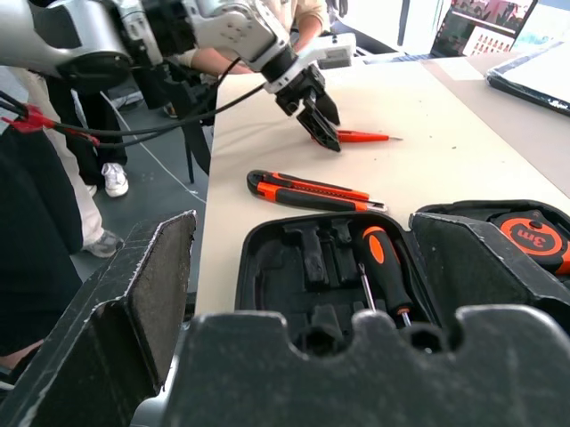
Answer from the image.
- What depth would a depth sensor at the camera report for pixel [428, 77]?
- 625 millimeters
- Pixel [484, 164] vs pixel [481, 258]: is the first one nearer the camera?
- no
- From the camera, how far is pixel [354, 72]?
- 659 millimeters
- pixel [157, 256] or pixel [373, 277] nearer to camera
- pixel [157, 256]
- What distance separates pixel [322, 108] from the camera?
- 451 millimeters
